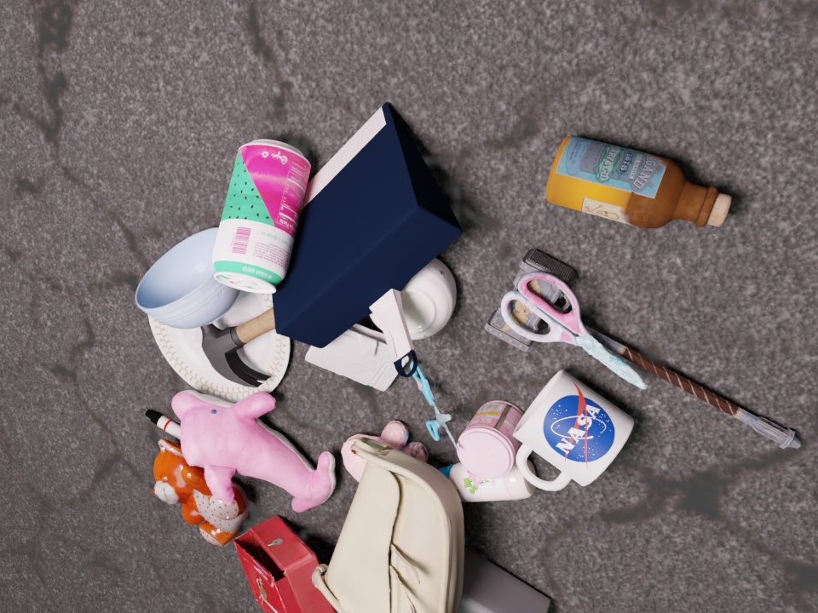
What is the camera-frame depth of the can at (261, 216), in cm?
91.1
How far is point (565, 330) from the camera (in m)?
0.80
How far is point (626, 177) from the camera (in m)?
0.71
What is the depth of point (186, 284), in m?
0.96
